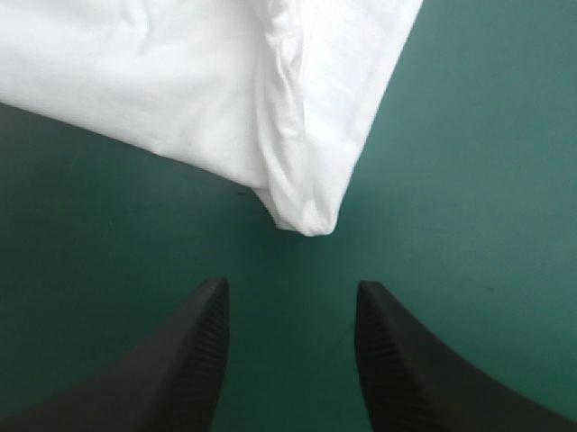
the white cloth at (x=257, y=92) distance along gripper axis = 3.4 inches
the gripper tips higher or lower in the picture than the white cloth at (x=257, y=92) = Lower
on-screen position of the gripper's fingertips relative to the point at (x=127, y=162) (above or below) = Below
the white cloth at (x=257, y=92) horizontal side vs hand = Left
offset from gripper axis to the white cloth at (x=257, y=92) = Left 0.6 inches; up 1.9 inches
